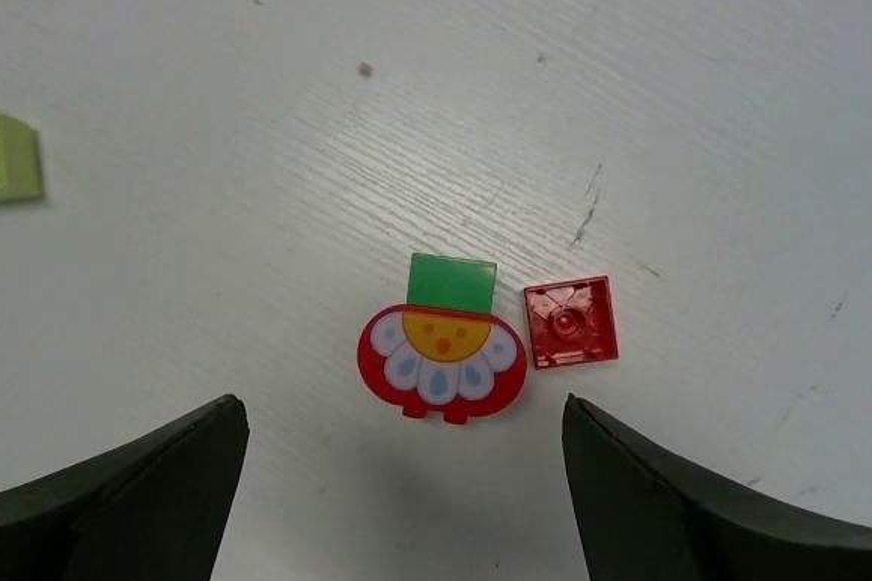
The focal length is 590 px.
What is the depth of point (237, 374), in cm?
26.0
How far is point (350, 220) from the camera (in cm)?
25.1
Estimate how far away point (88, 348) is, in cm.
26.6
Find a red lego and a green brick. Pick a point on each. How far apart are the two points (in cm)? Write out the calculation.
Red lego: pixel (570, 313), depth ~ 22.4 cm
Green brick: pixel (460, 283), depth ~ 21.7 cm
Offset across the image ~ 4.3 cm
Depth offset = 22.4 - 21.7 = 0.7 cm
Total distance = sqrt(offset across the image**2 + depth offset**2) = sqrt(4.3**2 + 0.7**2) = 4.4 cm
